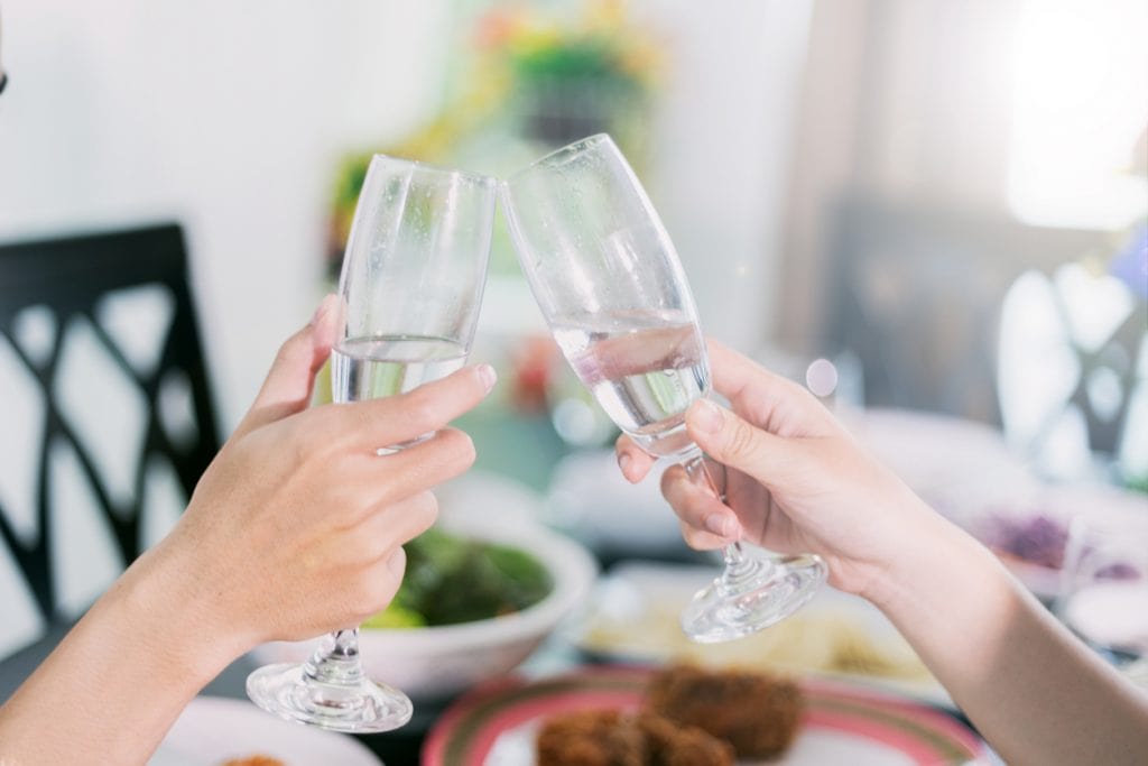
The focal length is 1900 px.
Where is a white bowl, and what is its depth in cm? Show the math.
Location: (477, 638)
Edge pixels: (256, 660), (590, 556)
Size in the image = sqrt((590 - 256)^2 + (660 - 556)^2) = 350 px
Actual size: about 17.9 cm
Depth = focal length * actual size / size in the image = 1900 * 17.9 / 350 = 97.2 cm
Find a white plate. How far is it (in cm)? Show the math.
Location: (783, 647)
Edge pixels: (586, 609), (942, 688)
Size in the image = sqrt((942 - 586)^2 + (688 - 609)^2) = 365 px
Actual size: about 20.3 cm
Depth = focal length * actual size / size in the image = 1900 * 20.3 / 365 = 105.7 cm
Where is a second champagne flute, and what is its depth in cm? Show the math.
Location: (389, 356)
Edge pixels: (321, 723), (435, 168)
Size in the image = sqrt((435 - 321)^2 + (723 - 168)^2) = 567 px
Actual size: about 23.9 cm
Depth = focal length * actual size / size in the image = 1900 * 23.9 / 567 = 80.1 cm
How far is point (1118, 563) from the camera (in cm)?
97.3
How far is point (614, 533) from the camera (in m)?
1.197
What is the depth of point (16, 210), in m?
1.462
